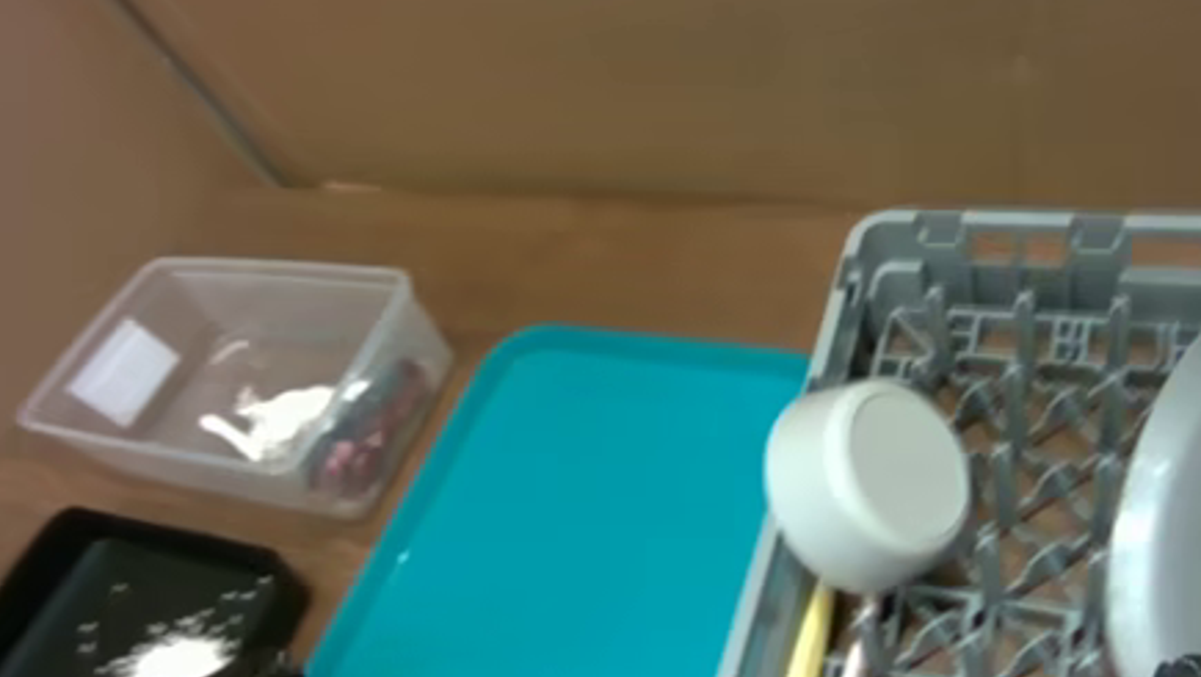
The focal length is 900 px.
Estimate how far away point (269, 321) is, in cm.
82.3
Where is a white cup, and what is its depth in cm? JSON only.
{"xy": [865, 462], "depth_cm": 45.6}
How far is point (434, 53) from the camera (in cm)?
77.7
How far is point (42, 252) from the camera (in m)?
0.903
